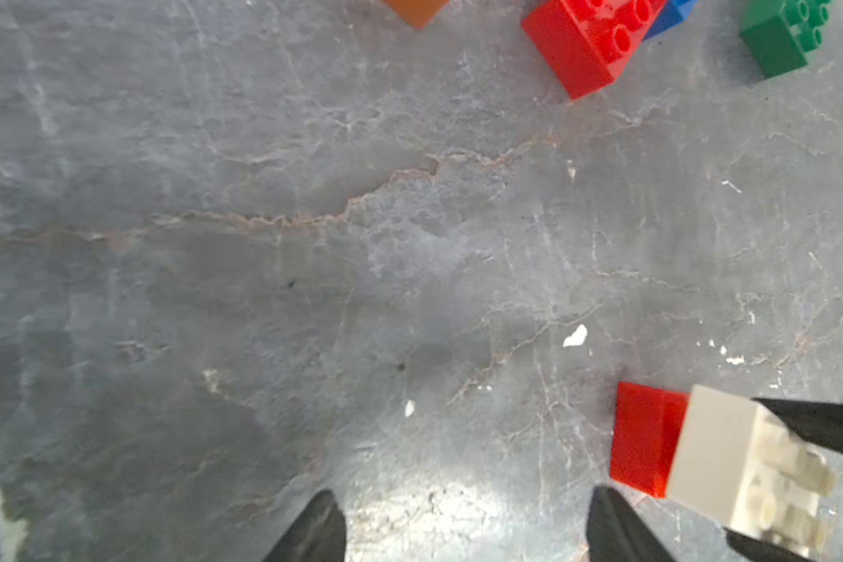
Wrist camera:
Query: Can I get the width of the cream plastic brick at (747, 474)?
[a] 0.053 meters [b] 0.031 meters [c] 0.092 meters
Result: [b]
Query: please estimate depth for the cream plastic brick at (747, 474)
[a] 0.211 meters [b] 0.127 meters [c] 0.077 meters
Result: [b]
